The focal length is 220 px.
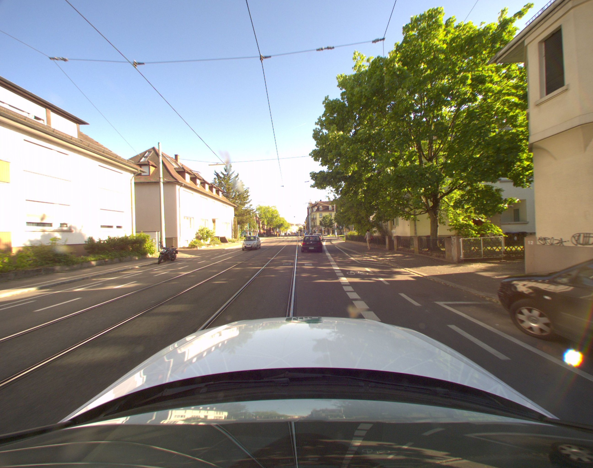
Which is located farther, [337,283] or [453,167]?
[453,167]

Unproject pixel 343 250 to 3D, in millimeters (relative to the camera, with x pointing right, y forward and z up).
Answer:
(3713, 19367, -1493)

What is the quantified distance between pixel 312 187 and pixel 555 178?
10343 millimetres

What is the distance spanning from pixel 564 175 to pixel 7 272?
19112 millimetres

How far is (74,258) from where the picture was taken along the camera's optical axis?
456 inches

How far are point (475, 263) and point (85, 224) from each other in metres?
21.6

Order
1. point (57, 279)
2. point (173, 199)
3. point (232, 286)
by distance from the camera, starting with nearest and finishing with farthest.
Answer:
point (232, 286)
point (57, 279)
point (173, 199)

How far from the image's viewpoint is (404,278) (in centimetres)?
745

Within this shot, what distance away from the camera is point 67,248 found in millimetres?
10991

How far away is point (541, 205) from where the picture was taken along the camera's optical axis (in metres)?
6.39

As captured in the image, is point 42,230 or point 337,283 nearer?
point 337,283

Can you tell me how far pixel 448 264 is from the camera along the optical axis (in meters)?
9.55

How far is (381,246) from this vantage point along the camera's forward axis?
61.7 ft

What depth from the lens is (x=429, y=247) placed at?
12060 millimetres

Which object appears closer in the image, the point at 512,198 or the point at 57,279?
the point at 512,198

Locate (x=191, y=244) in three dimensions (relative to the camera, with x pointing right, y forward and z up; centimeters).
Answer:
(-1244, 2526, -131)

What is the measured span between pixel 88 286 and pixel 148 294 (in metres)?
3.78

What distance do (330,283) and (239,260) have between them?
8.08 m

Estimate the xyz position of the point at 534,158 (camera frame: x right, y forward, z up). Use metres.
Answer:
(6.86, 6.52, 2.16)

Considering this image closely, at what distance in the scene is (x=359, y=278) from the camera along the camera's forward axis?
7495mm

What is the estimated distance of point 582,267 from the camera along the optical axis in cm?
266

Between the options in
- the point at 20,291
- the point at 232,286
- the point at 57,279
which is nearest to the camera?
the point at 232,286

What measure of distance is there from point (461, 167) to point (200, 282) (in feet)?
31.7
